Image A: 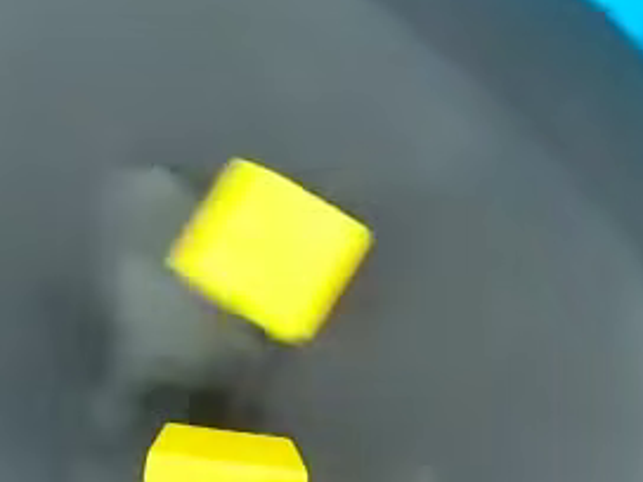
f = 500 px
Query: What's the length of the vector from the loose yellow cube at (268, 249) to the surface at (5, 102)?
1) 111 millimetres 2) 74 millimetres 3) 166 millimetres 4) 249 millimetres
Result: 1
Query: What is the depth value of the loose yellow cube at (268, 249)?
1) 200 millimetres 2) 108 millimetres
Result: 2
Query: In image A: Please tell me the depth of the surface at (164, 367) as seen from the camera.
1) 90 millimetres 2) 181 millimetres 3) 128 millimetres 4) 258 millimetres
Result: 3
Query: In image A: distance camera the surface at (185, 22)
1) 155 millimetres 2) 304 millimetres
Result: 1
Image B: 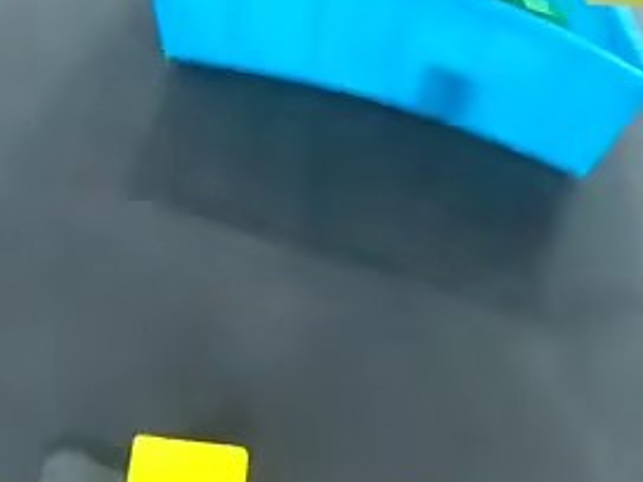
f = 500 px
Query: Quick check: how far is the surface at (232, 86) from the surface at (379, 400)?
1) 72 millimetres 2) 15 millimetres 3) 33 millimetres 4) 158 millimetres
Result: 4
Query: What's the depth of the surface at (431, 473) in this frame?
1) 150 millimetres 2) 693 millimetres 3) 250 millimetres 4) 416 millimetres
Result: 1
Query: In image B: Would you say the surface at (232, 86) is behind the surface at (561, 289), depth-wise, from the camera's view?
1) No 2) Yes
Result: 2
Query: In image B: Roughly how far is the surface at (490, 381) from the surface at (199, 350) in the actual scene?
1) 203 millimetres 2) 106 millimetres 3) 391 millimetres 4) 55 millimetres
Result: 2
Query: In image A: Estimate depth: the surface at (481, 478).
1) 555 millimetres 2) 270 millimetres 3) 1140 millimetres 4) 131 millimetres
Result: 4
